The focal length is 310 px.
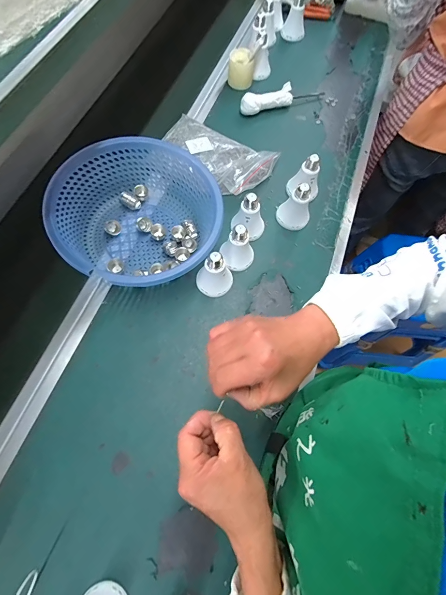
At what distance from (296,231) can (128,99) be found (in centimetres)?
70.7

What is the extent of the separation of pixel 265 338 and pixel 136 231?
1.389 feet

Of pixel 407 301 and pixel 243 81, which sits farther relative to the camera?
pixel 243 81

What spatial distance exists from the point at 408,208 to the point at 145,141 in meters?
0.883

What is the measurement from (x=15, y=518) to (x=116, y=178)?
0.554 meters

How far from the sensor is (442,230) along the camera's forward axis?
3.451 ft

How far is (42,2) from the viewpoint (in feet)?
0.606

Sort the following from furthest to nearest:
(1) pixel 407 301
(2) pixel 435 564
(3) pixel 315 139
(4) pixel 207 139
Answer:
(3) pixel 315 139 → (4) pixel 207 139 → (1) pixel 407 301 → (2) pixel 435 564

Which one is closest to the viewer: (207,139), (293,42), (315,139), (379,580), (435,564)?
(435,564)

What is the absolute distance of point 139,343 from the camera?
1.709 ft

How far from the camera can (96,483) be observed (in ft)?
1.451

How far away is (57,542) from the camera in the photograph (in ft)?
1.335

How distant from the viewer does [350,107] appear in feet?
2.547

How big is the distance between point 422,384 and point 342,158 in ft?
2.083

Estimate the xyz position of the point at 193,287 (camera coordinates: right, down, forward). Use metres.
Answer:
(-0.054, -0.018, 0.564)

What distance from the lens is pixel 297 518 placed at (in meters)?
0.256

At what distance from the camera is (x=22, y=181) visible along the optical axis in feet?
2.117

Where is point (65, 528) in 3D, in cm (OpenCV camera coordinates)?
(-21.0, 30.8, 41.6)

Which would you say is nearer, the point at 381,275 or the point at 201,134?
the point at 381,275

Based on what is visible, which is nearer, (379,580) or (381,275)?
(379,580)

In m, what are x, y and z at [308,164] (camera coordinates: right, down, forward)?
(0.162, -0.253, 0.592)

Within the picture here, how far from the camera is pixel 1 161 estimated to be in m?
0.607

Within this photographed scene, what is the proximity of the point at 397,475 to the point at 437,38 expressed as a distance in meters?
0.815
